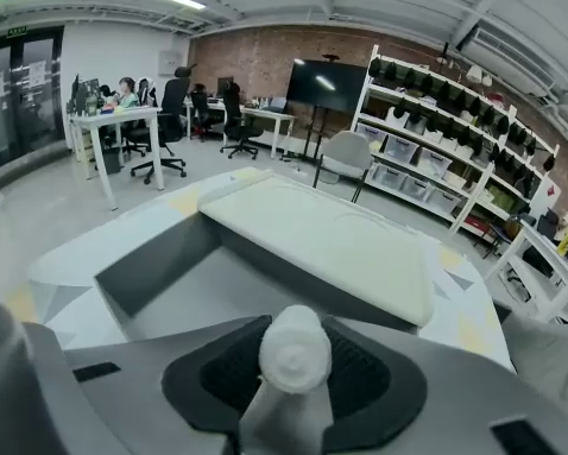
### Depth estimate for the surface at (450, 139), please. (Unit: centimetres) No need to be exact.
169cm

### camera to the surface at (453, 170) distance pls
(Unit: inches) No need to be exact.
85in

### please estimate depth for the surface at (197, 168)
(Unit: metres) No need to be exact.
2.25m

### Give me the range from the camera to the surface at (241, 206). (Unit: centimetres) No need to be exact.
20cm

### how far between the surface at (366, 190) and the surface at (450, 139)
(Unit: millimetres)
1425mm

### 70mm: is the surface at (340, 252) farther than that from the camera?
yes

